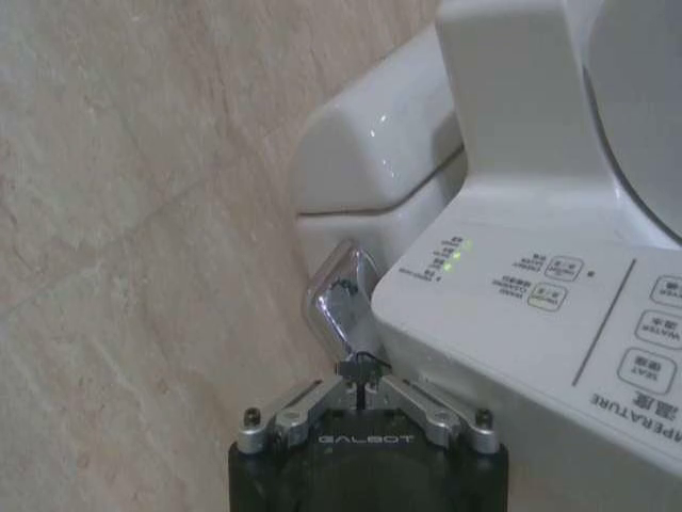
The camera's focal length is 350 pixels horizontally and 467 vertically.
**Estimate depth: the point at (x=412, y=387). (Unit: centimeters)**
about 15.1 centimeters

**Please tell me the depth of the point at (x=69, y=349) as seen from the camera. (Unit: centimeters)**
about 30.4 centimeters

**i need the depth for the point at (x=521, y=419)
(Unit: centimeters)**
about 12.3 centimeters

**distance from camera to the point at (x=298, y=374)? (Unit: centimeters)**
about 42.1 centimeters

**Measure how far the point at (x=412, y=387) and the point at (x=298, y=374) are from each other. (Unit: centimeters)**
about 28.9 centimeters

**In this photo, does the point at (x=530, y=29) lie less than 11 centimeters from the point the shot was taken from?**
no

